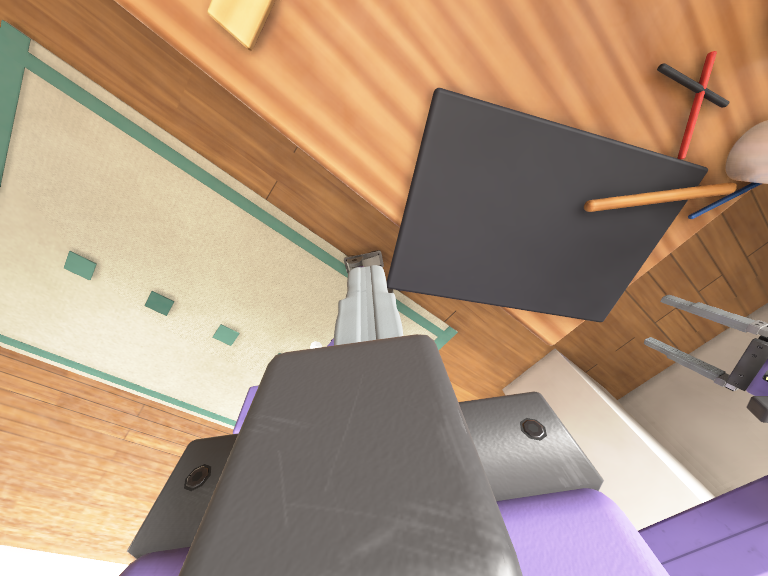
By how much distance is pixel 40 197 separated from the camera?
1038mm

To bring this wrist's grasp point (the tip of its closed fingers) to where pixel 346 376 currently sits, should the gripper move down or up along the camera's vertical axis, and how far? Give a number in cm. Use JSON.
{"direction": "down", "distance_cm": 2.0}

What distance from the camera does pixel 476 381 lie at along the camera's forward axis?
1.712 meters

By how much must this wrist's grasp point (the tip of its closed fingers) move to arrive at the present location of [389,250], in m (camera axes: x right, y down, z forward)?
(0.036, -0.169, 1.093)

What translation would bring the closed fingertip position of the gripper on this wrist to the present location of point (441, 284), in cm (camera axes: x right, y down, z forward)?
(11.3, 0.0, 31.2)

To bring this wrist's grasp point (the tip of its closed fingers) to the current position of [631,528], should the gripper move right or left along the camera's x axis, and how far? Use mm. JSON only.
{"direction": "right", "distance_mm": 47}

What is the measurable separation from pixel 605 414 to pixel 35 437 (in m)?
3.188

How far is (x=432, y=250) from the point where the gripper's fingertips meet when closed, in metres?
0.300

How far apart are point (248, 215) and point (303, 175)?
0.288 metres

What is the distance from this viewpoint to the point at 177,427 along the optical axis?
1.692 metres

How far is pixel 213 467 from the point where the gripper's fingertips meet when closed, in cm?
12.4

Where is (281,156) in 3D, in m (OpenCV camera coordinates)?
(-0.398, -0.511, 1.048)

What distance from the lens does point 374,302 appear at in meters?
0.124

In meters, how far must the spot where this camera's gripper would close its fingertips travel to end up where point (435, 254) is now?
0.305

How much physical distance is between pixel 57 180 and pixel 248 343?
959 mm

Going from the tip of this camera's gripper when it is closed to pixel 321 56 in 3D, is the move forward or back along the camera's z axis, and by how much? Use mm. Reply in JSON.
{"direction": "forward", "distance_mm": 165}

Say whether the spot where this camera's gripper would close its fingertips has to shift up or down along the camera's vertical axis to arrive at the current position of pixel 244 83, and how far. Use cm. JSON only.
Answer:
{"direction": "up", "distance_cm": 25.2}

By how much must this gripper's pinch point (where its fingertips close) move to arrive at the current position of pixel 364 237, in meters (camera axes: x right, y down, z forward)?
(-0.078, -0.223, 1.055)

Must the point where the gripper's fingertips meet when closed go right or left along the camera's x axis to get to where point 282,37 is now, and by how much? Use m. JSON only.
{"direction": "left", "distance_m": 0.111}

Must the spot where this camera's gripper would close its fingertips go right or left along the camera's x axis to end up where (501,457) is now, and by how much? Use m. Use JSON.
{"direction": "right", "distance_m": 0.032}
